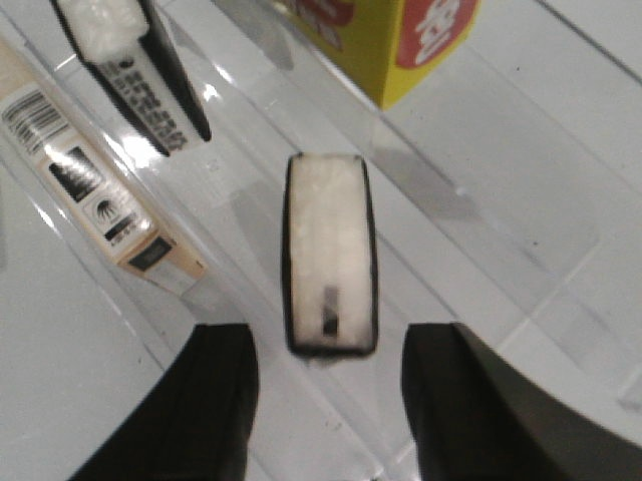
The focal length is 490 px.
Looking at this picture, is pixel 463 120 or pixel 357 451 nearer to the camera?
pixel 357 451

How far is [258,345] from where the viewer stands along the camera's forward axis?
272 millimetres

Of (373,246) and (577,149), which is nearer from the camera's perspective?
(373,246)

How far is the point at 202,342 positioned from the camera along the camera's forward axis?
105 millimetres

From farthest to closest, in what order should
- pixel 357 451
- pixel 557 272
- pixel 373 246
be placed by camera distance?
1. pixel 557 272
2. pixel 357 451
3. pixel 373 246

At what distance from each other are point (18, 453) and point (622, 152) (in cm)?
38.0

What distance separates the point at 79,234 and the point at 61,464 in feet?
0.40

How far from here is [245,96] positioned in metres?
0.31

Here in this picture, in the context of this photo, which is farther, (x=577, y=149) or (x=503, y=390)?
(x=577, y=149)

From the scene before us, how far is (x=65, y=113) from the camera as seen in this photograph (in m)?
0.21

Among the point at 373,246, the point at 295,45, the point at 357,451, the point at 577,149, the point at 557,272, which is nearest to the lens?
the point at 373,246

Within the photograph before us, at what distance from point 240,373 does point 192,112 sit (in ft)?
0.44

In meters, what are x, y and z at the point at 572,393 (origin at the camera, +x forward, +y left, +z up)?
(0.264, -0.135, -0.087)

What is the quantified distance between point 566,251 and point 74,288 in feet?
0.92

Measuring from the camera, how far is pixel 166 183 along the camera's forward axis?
294mm

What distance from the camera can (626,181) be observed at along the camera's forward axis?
296mm

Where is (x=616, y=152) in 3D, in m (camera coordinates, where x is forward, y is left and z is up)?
(0.301, -0.180, 0.046)

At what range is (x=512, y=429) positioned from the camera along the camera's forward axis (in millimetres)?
79

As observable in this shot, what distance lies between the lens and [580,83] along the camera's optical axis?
0.32 metres

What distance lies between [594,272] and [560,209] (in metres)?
0.04

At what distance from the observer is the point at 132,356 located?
272 mm

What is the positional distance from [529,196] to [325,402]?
0.548ft

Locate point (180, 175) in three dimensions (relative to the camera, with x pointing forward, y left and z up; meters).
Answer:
(0.295, 0.082, 0.032)
